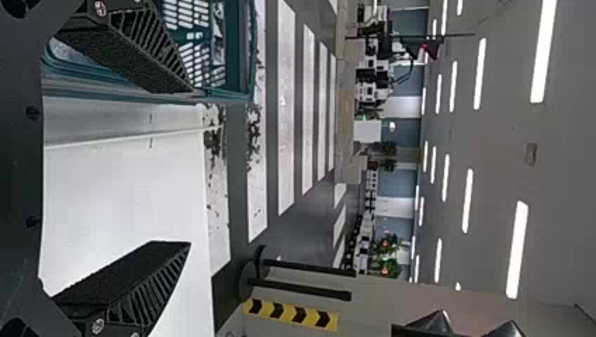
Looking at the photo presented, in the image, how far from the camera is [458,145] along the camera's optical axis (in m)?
6.935

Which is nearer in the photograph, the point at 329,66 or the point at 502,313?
the point at 502,313

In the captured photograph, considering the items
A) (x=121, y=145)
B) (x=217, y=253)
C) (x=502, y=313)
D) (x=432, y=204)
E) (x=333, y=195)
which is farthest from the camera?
(x=432, y=204)

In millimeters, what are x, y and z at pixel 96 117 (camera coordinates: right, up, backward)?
(-252, 62, -378)

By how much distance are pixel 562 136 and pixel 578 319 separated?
1594 mm

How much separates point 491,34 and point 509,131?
2.011 meters

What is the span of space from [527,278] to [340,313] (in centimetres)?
239.0

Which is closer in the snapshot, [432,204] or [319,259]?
[319,259]

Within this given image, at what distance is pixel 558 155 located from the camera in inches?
114.76

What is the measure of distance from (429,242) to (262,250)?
8.261 meters

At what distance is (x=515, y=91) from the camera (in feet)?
13.146

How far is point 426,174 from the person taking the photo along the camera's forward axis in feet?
37.266

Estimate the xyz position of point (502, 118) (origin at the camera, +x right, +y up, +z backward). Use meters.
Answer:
(2.964, 0.705, -4.387)

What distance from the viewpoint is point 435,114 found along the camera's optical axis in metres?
10.156

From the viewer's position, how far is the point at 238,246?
7.954 feet

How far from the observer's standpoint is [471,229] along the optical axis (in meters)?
5.523

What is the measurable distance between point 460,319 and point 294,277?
4.804 feet

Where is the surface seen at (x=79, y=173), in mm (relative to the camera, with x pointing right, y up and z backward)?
(-260, -8, -359)

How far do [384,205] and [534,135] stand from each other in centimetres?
1086.3

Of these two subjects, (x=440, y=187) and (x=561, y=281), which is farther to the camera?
(x=440, y=187)

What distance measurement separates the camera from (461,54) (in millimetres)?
7090

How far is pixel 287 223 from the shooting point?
11.928 feet

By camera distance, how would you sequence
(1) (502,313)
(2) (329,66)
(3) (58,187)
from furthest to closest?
1. (2) (329,66)
2. (1) (502,313)
3. (3) (58,187)
